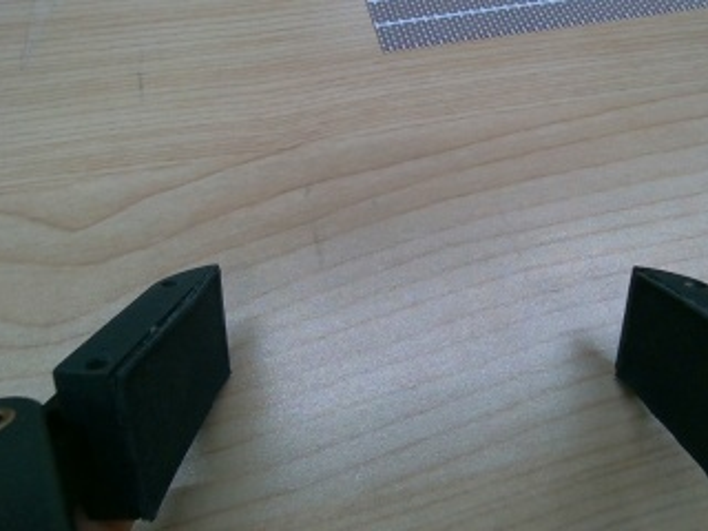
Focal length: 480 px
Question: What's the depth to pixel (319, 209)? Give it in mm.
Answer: 120 millimeters.

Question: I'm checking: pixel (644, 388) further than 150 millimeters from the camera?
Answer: Nope.

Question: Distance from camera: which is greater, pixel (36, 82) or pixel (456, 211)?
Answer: Pixel (36, 82).

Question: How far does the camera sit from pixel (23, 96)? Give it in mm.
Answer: 143 millimeters.

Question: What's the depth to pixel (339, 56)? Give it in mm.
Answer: 145 millimeters.

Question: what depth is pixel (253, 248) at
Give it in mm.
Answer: 116 millimeters.

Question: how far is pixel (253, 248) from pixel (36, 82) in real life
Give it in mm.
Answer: 90 millimeters.

